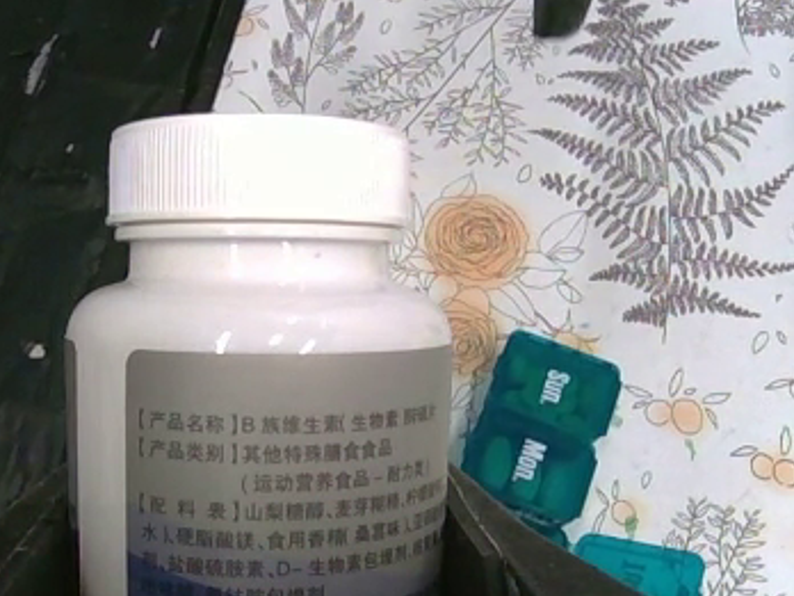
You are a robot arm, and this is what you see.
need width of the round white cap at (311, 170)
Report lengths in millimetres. about 12 millimetres
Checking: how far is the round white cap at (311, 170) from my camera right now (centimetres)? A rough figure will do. about 10 centimetres
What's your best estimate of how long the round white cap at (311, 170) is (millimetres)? about 36 millimetres
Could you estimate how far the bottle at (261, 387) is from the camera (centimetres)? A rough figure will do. about 10 centimetres
